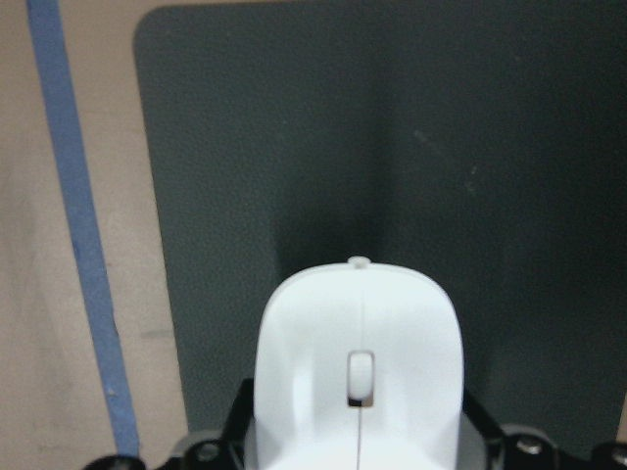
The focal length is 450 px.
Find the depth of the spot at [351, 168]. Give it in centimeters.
The depth is 14.3 centimeters.
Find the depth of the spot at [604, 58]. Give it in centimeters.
The depth is 13.1 centimeters.
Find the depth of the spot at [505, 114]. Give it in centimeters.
The depth is 13.6 centimeters.
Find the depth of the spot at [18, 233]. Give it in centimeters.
The depth is 15.2 centimeters.
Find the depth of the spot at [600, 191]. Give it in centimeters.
The depth is 14.3 centimeters.
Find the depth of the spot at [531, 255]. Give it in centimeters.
The depth is 15.0 centimeters.
